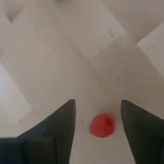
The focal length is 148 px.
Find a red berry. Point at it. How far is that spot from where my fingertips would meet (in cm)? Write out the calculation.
Where the fingertips would meet: at (101, 106), depth ≈ 10.9 cm
Red berry: at (101, 126), depth ≈ 13.7 cm
Forward = object depth - fingertip depth = 13.7 - 10.9 = 2.8 cm
Right of the fingertips ≈ 0.3 cm
Down from the fingertips ≈ 2.3 cm
Distance = sqrt(forward^2 + right^2 + down^2) = sqrt(2.8^2 + 0.3^2 + 2.3^2) = 3.6 cm
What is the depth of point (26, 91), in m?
0.17
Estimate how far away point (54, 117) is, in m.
0.07
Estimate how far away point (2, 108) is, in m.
0.18
